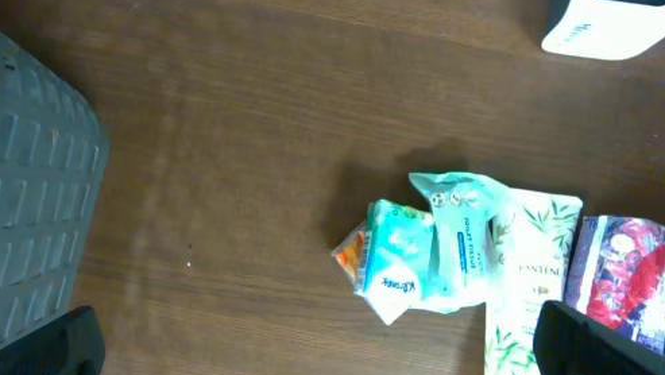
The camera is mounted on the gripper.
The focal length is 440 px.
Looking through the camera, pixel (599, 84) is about 40.8 centimetres away.
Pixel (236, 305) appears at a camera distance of 38.3 centimetres.
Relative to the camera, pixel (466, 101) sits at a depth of 40.2 centimetres.
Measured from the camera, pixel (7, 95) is 22.2 centimetres away.
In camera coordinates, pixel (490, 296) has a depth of 36.7 centimetres.
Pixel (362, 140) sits 39.6 centimetres from the camera.
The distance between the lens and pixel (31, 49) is 38.6 centimetres.
